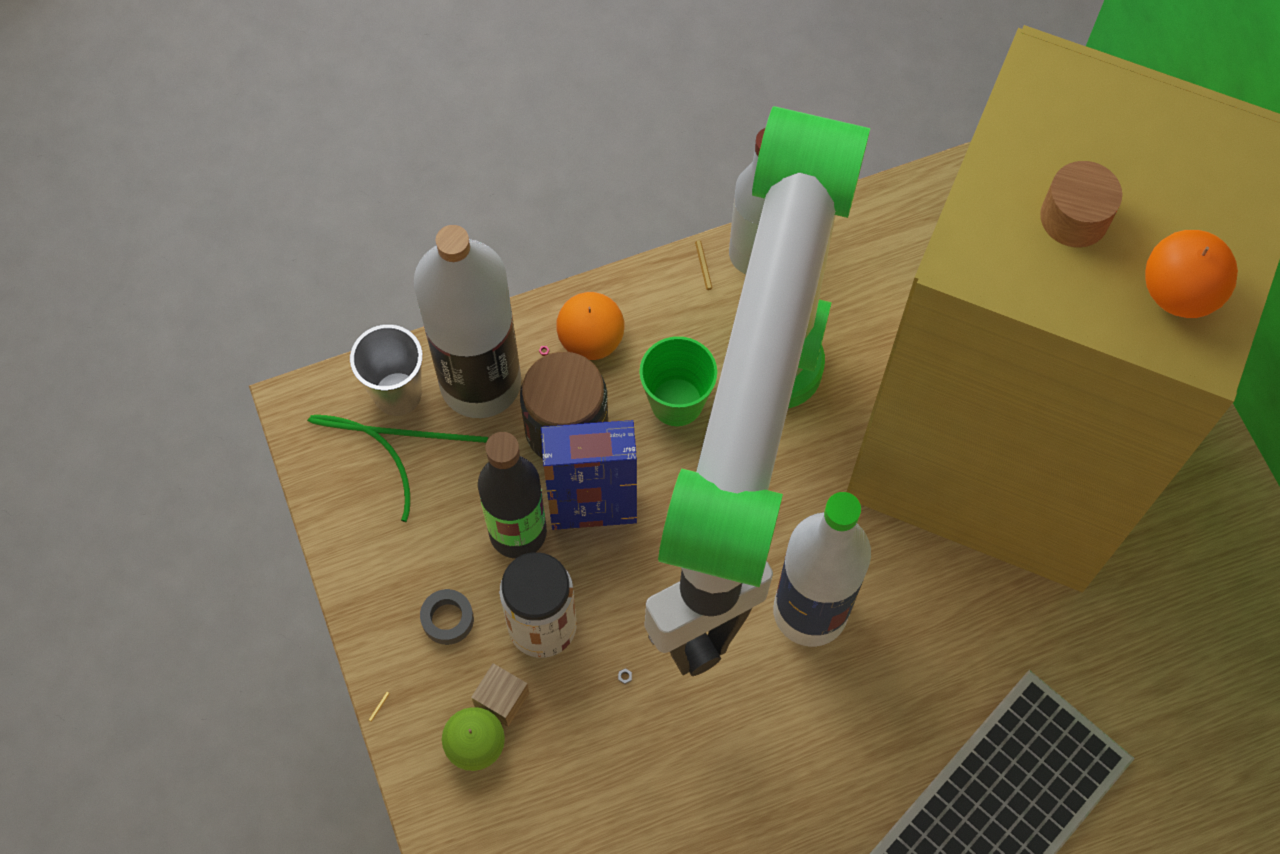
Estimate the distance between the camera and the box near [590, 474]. 5.5 feet
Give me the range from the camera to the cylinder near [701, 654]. 5.2 feet
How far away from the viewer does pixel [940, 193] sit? 6.4 feet
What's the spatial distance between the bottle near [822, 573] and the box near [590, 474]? 0.8 feet
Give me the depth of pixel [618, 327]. 6.0 feet
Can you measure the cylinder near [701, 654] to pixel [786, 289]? 1.3 feet
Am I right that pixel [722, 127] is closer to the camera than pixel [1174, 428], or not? No
